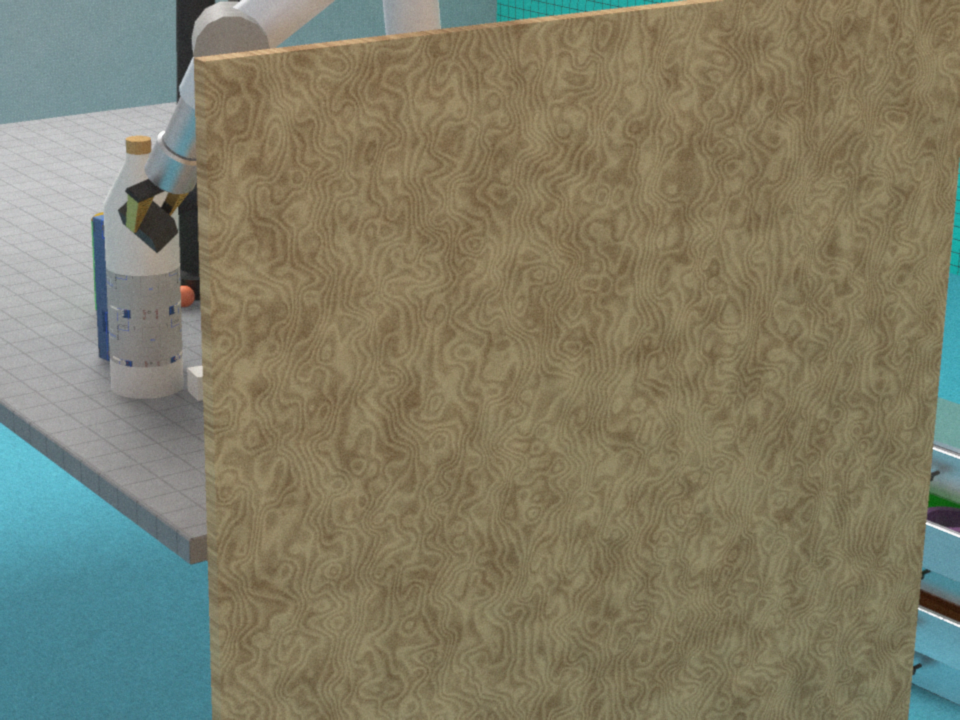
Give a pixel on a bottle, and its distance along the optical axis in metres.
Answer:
[141, 294], 2.591 metres

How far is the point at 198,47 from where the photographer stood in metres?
2.189

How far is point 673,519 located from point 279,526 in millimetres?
539

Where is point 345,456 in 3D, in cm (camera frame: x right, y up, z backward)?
(-13.8, -9.9, -223.7)

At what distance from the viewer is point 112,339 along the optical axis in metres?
2.630

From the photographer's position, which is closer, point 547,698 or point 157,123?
point 547,698

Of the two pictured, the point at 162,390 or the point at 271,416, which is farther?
the point at 162,390

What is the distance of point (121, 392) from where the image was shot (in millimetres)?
2642

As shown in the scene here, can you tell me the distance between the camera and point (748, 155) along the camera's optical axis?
244.5cm

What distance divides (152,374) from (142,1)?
4111 mm

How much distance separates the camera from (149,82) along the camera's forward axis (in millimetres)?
6634

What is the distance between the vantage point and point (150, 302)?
2597mm

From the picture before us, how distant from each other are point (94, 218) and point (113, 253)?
139mm

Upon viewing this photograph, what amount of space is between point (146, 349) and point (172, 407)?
7.7 cm

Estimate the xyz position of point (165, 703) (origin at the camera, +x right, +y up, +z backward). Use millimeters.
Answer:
(-543, -593, -3764)

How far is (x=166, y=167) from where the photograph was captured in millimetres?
2298

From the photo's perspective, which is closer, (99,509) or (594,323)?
(594,323)

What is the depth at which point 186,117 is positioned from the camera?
7.433 feet
